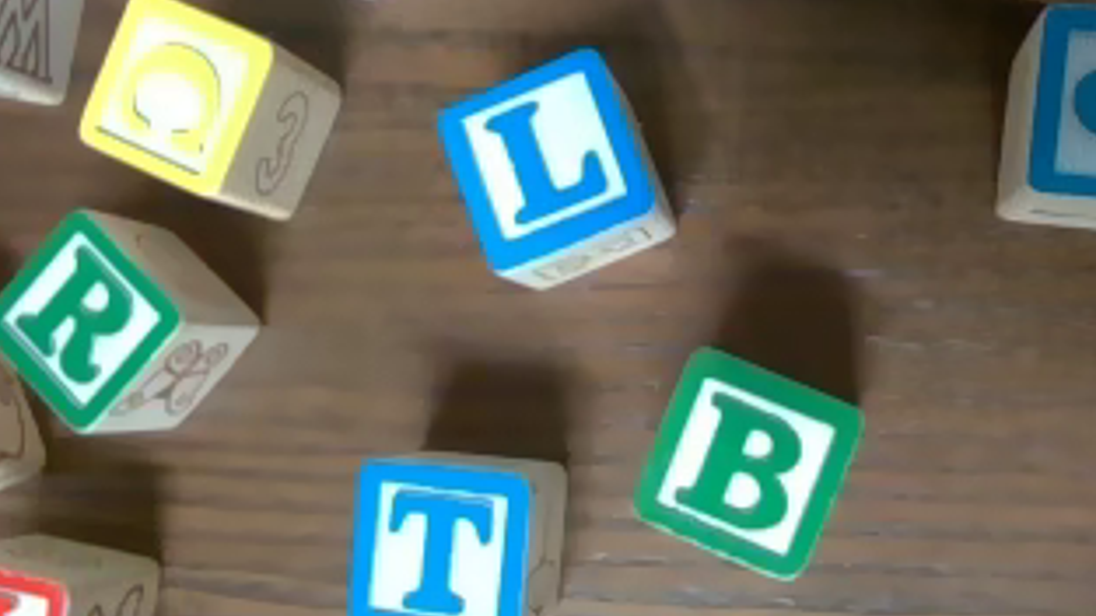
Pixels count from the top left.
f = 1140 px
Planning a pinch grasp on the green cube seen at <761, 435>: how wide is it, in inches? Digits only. 1.1
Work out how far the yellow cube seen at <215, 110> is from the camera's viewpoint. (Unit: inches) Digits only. 7.8
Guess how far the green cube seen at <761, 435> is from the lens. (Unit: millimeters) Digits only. 183
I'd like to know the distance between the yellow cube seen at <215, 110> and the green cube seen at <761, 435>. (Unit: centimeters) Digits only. 11.0
